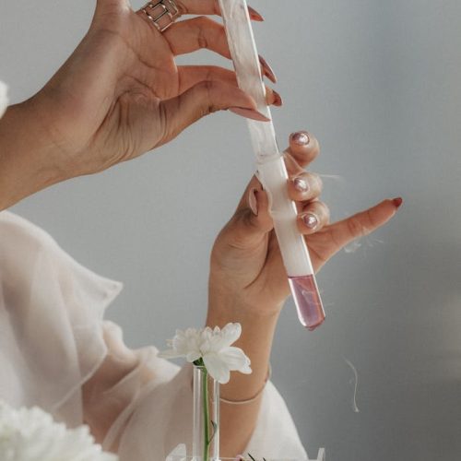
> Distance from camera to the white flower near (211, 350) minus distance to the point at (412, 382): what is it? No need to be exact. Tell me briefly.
Approximately -0.27 m.
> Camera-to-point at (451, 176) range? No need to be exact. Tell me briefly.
Its depth is about 1.09 m.
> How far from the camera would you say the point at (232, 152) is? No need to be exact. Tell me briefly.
It's about 1.09 m away.
